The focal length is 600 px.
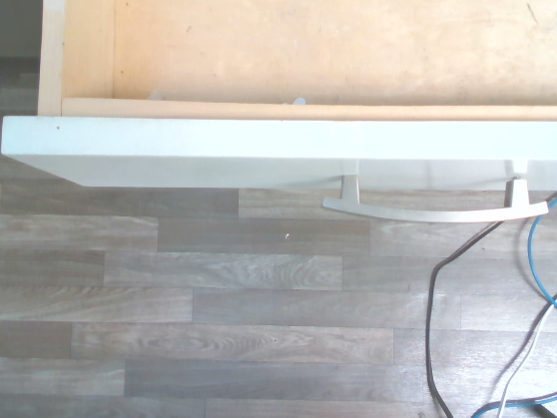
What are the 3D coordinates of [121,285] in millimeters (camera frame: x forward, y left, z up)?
(1137, 294, -144)

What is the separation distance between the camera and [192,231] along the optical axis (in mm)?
1143

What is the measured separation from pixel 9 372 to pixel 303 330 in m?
0.550

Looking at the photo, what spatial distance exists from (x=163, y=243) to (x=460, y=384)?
2.000ft

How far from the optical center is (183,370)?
44.25 inches

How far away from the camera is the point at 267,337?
1.125m

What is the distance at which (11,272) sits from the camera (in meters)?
1.145

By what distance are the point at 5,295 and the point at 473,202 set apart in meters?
0.893

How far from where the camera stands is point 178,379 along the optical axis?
1123 mm

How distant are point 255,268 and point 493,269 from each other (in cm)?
44.5

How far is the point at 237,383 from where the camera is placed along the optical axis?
112.1 cm

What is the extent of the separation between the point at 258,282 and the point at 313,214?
0.166m

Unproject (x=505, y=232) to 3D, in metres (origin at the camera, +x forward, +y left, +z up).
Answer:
(1.134, -0.425, -0.045)

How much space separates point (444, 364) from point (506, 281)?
19.2 cm

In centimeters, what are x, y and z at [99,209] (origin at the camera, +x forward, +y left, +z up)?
(114.9, 33.8, -0.2)

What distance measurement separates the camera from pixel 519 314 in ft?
3.680

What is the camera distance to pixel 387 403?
3.655ft

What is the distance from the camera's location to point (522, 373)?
3.654 ft
